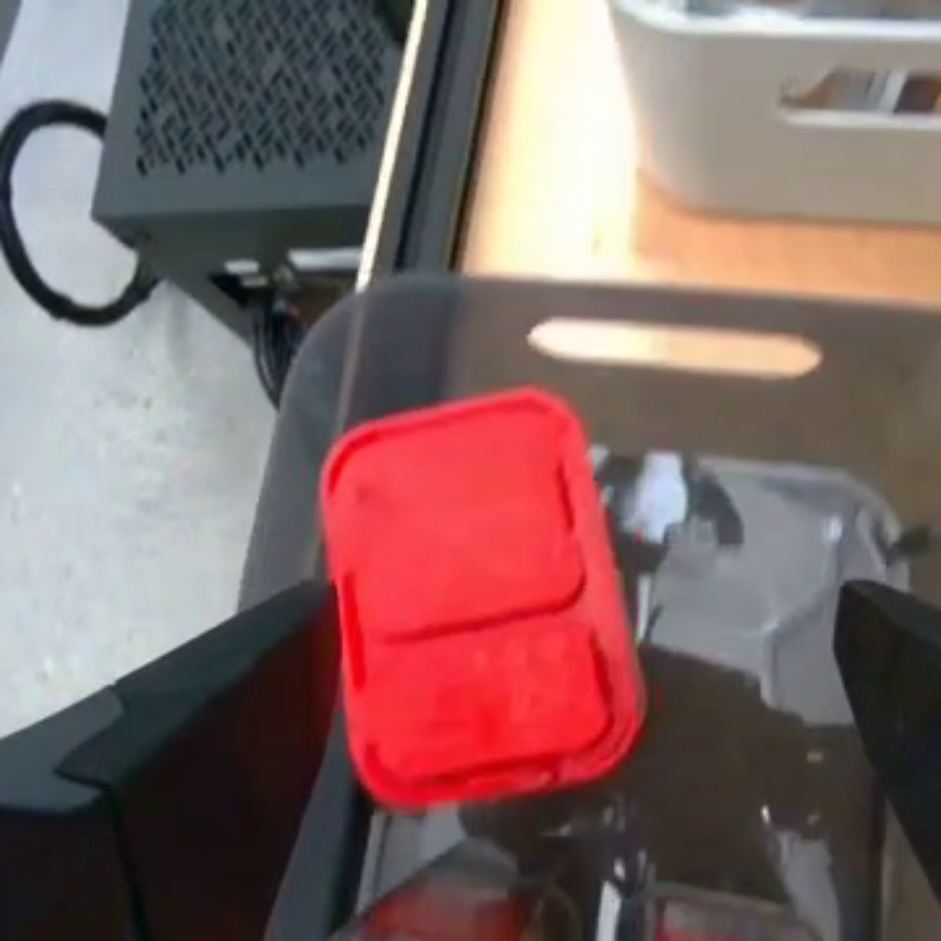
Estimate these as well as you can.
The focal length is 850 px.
gripper centering move for the light grey bin @ (929, 118) (inches): right by 3.2, up by 2.6
tool tip to the light grey bin @ (929, 118) along axis (inches): 4.2
